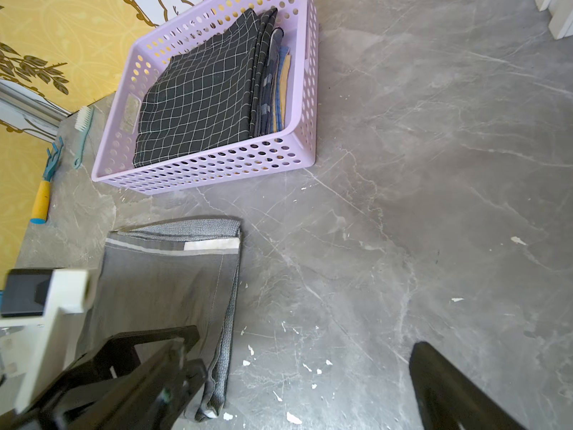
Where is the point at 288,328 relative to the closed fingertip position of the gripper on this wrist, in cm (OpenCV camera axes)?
(0.0, 6.3, 16.5)

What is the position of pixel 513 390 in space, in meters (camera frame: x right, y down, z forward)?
(0.169, 0.122, 0.175)

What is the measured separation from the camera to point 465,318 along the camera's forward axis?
199mm

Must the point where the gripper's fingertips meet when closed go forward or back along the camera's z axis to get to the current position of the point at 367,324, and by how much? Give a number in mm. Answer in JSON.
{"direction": "forward", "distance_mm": 133}

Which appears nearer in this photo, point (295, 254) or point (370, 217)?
point (370, 217)

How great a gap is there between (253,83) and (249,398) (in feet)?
1.106

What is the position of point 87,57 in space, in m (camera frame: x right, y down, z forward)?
(-0.457, -0.336, 0.564)

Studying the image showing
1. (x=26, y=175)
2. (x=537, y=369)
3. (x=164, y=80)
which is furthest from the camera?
(x=26, y=175)

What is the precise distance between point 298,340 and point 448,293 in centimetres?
14.7

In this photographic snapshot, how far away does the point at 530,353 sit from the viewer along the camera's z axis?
0.581ft

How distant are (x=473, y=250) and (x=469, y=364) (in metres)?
0.087

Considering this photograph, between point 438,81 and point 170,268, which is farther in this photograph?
point 170,268

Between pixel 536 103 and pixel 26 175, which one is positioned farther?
pixel 26 175

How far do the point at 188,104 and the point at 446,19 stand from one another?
34.8cm

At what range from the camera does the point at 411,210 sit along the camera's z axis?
0.241 metres

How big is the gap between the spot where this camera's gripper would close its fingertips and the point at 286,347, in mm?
178

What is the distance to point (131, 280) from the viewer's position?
1.263ft

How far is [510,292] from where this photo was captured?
0.628 ft

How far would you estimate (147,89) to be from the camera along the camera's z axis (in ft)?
1.463

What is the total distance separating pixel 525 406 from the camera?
0.560ft

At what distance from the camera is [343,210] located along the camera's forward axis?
27.0 cm

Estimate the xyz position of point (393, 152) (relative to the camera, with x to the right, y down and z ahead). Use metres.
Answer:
(0.118, -0.065, 0.265)

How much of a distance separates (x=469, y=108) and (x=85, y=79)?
0.812 metres

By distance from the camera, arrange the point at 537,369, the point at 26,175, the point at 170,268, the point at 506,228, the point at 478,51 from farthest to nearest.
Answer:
1. the point at 26,175
2. the point at 170,268
3. the point at 478,51
4. the point at 506,228
5. the point at 537,369

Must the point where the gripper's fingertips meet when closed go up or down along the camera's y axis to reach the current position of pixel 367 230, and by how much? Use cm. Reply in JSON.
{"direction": "up", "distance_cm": 3.6}

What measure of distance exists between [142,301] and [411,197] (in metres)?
0.387

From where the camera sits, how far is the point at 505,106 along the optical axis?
23.0cm
